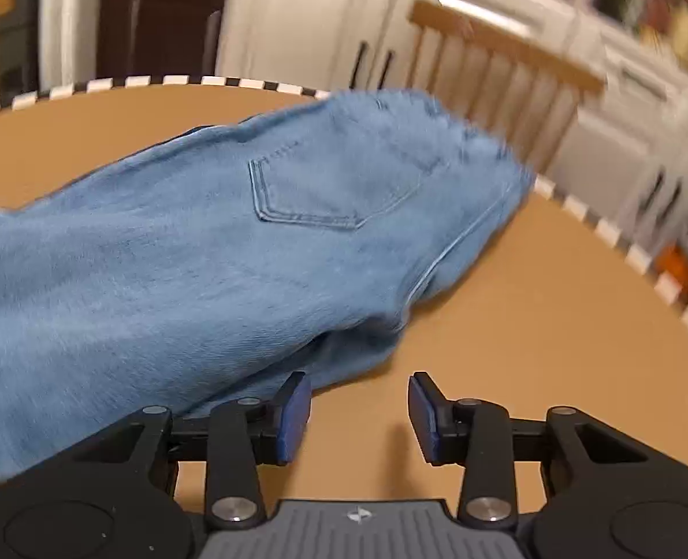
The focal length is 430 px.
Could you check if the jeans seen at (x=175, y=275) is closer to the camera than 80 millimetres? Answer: no
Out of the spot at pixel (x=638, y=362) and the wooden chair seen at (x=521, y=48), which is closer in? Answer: the spot at pixel (x=638, y=362)
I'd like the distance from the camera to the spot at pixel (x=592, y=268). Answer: 33.7 centimetres
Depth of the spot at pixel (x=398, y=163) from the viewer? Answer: 28.5 centimetres
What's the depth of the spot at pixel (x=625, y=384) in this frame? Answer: 23.7 centimetres
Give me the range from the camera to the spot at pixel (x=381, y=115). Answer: 32.6 centimetres
